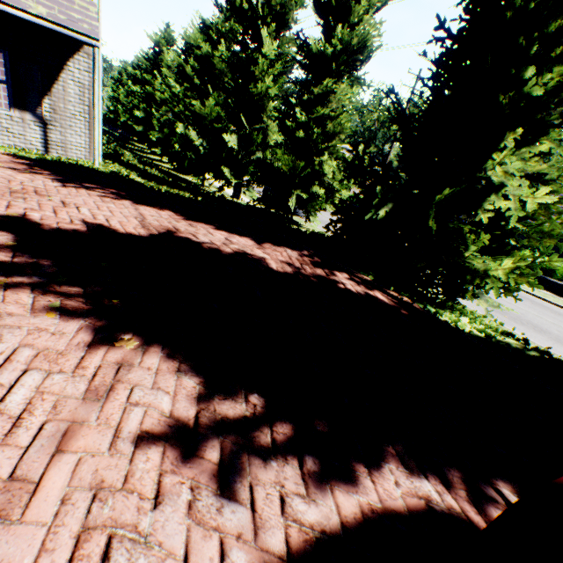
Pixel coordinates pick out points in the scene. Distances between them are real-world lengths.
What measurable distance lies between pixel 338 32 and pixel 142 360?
10.7 metres

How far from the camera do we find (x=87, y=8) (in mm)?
7906

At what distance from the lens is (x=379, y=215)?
568 cm

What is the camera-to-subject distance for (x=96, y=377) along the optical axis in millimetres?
2025

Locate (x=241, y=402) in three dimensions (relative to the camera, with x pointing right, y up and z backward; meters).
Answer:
(-0.32, -0.98, -2.28)

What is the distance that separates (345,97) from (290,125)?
6.83ft

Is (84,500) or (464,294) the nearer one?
(84,500)

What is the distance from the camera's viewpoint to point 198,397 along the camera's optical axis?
2191 mm

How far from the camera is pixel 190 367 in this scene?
240 cm

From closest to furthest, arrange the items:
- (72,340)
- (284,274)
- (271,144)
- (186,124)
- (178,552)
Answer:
1. (178,552)
2. (72,340)
3. (284,274)
4. (271,144)
5. (186,124)

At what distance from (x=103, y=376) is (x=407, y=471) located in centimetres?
245

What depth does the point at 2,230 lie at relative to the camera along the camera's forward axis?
3.43 metres

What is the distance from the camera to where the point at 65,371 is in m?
1.98

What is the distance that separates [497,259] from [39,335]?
6.94 meters

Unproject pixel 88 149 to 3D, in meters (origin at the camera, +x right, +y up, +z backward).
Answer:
(-6.59, 4.49, -9.60)

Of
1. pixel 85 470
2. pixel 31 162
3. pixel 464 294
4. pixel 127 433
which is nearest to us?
pixel 85 470

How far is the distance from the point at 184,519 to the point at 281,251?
4.51 m

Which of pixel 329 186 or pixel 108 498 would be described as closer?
pixel 108 498

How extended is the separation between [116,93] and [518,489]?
236 feet

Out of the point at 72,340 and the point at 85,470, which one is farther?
the point at 72,340

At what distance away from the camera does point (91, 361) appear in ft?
6.92

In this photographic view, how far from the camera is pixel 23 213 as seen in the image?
402 cm

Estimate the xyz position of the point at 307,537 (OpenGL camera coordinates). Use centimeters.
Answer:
(15, -150, -165)
